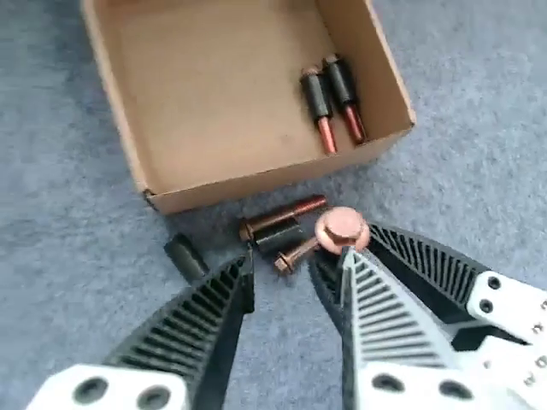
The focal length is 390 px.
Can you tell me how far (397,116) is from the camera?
256 mm

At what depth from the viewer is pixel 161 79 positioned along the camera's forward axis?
0.974ft

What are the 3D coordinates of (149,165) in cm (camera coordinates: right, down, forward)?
(-8.6, -2.7, 26.6)

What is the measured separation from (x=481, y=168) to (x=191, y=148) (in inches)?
9.03

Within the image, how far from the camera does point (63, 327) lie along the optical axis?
0.892ft

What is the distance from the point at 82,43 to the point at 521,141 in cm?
36.8

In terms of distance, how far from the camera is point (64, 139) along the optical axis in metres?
0.301

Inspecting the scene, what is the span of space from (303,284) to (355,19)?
0.641 ft

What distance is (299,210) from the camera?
0.934 feet

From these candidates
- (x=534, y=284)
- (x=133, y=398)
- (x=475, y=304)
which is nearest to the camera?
(x=133, y=398)

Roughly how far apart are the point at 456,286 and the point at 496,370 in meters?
0.034

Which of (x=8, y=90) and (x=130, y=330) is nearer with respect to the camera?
(x=130, y=330)

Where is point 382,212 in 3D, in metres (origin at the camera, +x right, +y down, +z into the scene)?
(0.083, 0.006, 0.295)

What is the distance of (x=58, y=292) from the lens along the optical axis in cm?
27.6

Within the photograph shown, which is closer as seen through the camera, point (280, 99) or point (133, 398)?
point (133, 398)

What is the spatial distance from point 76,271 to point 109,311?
3.8cm

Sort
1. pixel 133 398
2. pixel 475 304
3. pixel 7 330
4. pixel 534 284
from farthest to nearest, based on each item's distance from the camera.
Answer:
1. pixel 534 284
2. pixel 7 330
3. pixel 475 304
4. pixel 133 398

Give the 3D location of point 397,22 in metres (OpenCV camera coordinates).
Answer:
(0.104, -0.153, 0.326)

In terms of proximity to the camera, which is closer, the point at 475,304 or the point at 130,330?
the point at 475,304

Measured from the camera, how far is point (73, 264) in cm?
28.1

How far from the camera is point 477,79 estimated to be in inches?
12.76

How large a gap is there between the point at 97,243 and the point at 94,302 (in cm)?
4.3

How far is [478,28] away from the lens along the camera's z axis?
0.334 meters
